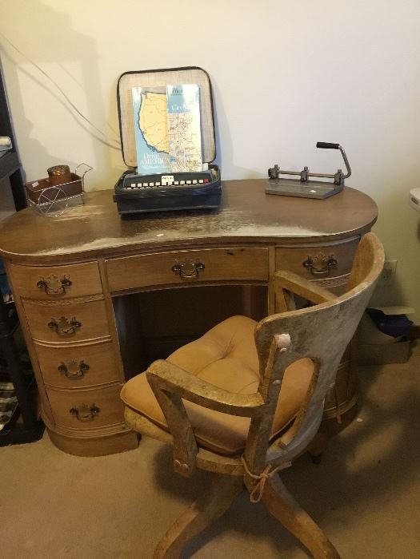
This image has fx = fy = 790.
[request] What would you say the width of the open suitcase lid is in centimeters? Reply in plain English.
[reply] Around 30 cm, I'd say.
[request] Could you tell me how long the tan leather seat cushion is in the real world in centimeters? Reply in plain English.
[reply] I'd guess 47 cm.
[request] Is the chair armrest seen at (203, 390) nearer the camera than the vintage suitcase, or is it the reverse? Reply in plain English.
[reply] Closer: the chair armrest
